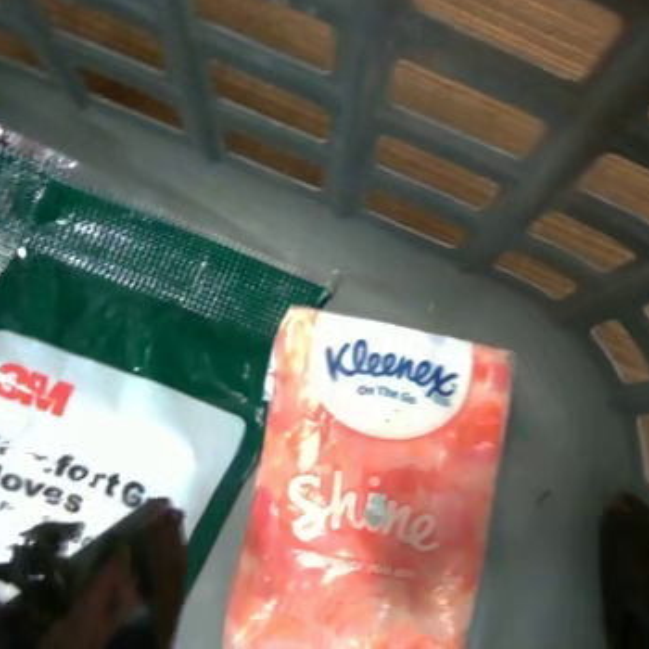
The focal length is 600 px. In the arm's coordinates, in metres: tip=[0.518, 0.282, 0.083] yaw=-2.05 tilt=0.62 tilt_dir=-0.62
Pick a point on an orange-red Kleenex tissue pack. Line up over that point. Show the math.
Orange-red Kleenex tissue pack: pixel (379, 473)
Where the gripper would land: (375, 499)
Offset right in the image ≈ 0.001 m
Offset up in the image ≈ 0.005 m
Image right, in the arm's axes = (cos(yaw), sin(yaw)) = (cos(-2.05), sin(-2.05)) = (-0.461, -0.887)
Image up, in the arm's axes = (-sin(yaw), cos(yaw)) = (0.887, -0.461)
Move = offset right · image right + offset up · image up = 0.001 · (-0.461, -0.887) + 0.005 · (0.887, -0.461) = (0.004, -0.003) m
Goal = tip + move = (0.518, 0.282) + (0.004, -0.003) = (0.522, 0.279) m
Length of the move = √(0.004² + (-0.003)²) = 0.005 m
Lined up before moving (within 0.02 m)? 0.005 < 0.02, so yes
